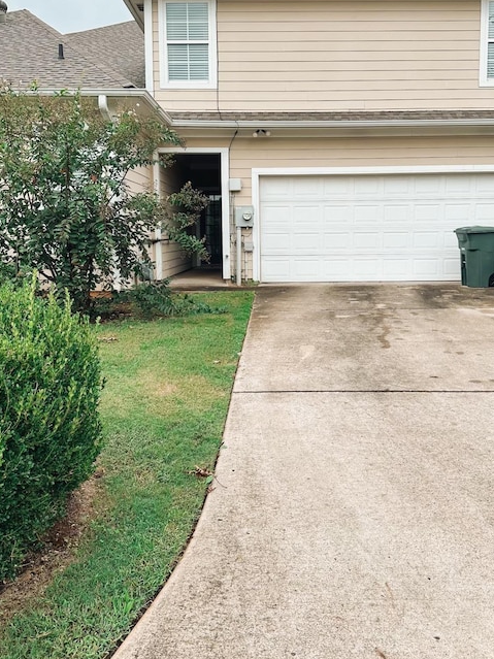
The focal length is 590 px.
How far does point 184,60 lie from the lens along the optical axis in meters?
10.5

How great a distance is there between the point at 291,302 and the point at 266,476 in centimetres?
562

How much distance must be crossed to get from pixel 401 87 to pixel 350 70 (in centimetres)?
100

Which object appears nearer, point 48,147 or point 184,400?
point 184,400

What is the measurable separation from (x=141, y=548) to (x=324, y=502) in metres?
0.97

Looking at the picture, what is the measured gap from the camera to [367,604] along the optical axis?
91.0 inches

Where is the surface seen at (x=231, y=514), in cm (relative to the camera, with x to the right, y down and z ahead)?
(-7, 91, 298)

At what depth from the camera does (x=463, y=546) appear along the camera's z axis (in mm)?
2680

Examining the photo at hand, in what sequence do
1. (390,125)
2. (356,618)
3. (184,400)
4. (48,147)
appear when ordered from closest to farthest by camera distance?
1. (356,618)
2. (184,400)
3. (48,147)
4. (390,125)

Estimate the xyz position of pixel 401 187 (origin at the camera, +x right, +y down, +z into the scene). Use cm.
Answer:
(281, -259, 1053)

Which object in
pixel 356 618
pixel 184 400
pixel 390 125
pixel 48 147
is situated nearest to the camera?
pixel 356 618

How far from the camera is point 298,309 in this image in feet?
27.1

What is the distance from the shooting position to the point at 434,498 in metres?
3.10

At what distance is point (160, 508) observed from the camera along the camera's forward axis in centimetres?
297

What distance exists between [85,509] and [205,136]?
851cm

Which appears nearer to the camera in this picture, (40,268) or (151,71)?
(40,268)

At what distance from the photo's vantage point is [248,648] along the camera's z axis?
2.10 meters

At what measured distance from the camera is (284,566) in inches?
101

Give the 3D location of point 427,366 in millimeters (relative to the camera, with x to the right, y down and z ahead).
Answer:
(1698, 347, 5529)

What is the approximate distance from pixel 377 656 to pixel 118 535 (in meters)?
1.25

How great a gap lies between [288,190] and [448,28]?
4.15 m

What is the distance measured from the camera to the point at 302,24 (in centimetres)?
1042
